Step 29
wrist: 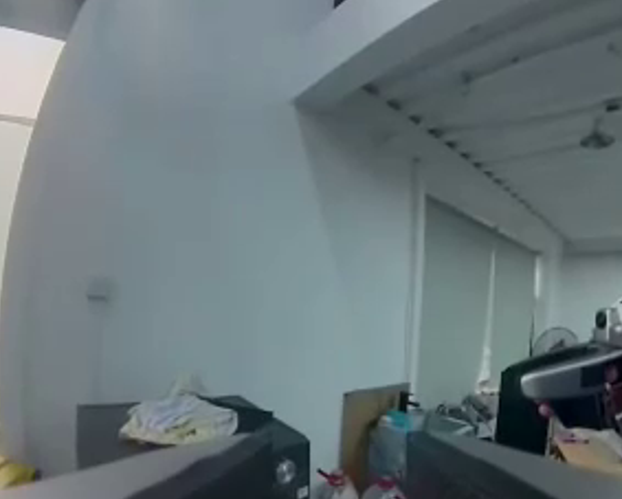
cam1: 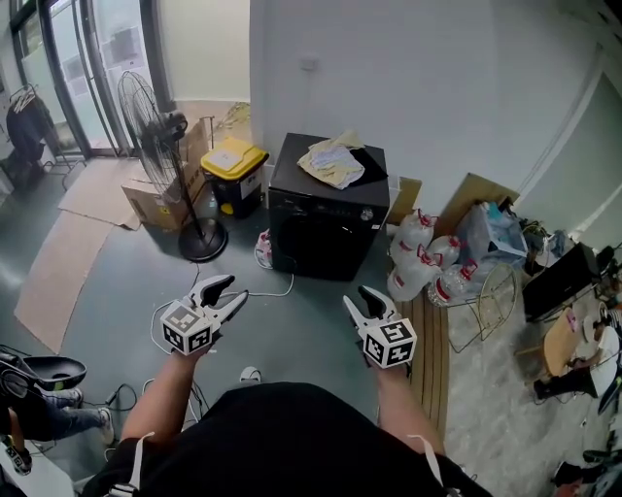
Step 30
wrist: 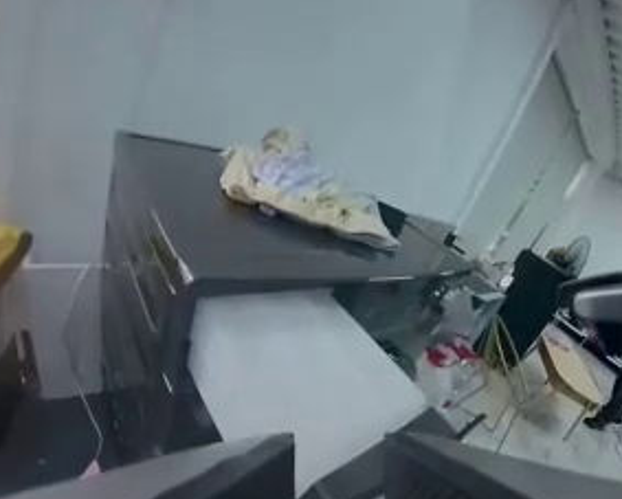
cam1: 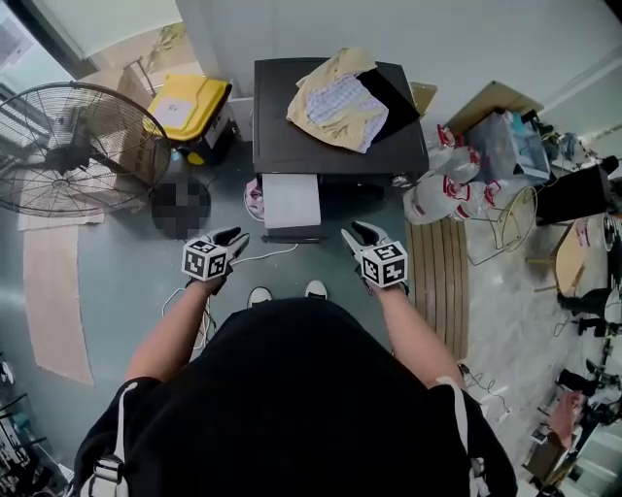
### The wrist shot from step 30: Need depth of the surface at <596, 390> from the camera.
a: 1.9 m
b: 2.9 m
a

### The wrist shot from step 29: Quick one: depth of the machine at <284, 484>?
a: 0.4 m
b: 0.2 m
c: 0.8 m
c

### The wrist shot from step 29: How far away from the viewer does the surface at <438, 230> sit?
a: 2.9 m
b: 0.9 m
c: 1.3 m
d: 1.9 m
a

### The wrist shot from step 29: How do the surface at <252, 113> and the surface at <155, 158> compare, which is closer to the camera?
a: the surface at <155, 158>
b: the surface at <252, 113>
a

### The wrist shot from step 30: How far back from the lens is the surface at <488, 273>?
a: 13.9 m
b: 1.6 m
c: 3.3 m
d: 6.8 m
c

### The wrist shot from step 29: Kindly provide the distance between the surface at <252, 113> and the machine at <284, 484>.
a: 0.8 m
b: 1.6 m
b

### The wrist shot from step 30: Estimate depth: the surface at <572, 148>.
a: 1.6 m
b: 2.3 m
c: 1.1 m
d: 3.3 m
d

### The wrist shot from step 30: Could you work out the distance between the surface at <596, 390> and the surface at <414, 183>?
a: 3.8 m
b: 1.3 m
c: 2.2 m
c

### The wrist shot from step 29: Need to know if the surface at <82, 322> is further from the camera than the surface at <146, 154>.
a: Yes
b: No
b

